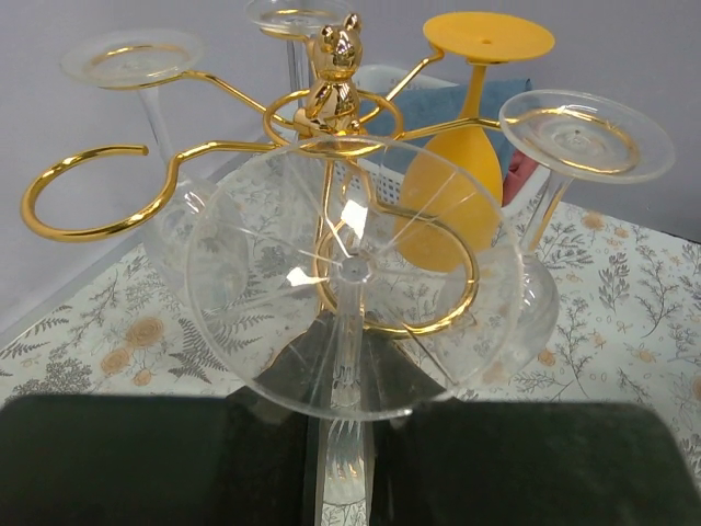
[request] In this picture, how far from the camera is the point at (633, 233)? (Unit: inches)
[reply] 22.7 in
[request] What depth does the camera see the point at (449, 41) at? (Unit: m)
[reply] 0.233 m
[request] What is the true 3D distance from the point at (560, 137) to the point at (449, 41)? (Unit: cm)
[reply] 10.1 cm
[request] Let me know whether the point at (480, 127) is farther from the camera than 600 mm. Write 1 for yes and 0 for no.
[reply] 0
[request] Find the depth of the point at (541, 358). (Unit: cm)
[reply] 44.6 cm
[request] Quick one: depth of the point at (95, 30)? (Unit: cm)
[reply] 44.4 cm
